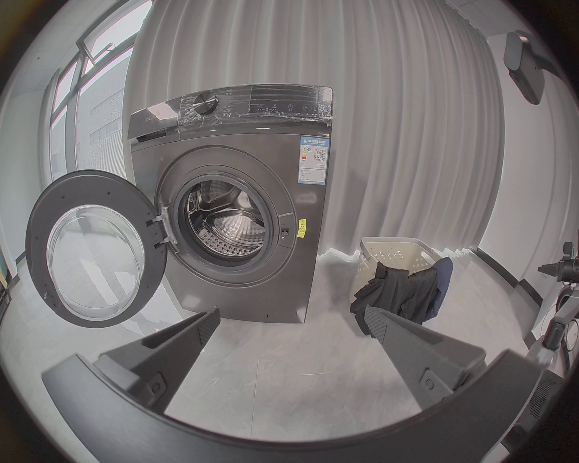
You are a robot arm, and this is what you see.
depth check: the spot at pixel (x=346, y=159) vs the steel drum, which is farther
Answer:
spot at pixel (x=346, y=159)
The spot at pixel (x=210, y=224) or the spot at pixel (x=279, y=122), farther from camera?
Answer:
spot at pixel (x=210, y=224)
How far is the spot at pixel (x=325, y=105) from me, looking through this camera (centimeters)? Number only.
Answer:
28.3
